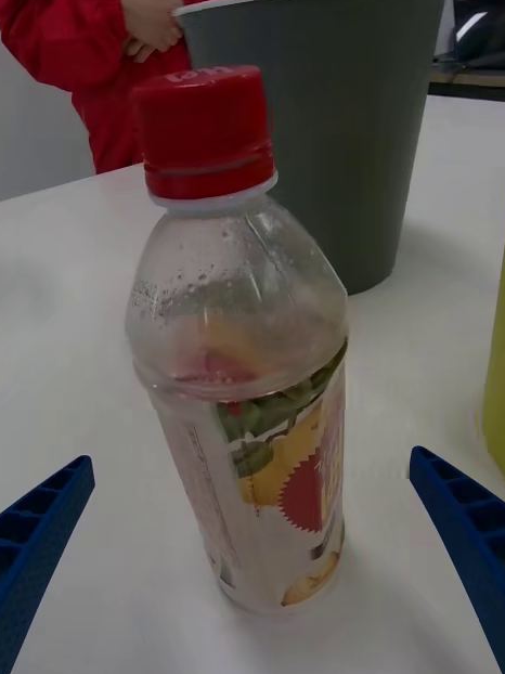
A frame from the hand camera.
**Depth check: is the spot at pixel [154, 160] in front of the gray bin near [319, 125] from the camera's point of view? Answer yes or no. Write N/A for anything that's not in the picture.**
yes

**At which pixel can you see a bottle, and how far away, in inches? Write N/A for anything that's not in the picture.**
[247, 405], 4.2 inches

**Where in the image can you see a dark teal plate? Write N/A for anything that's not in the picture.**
N/A

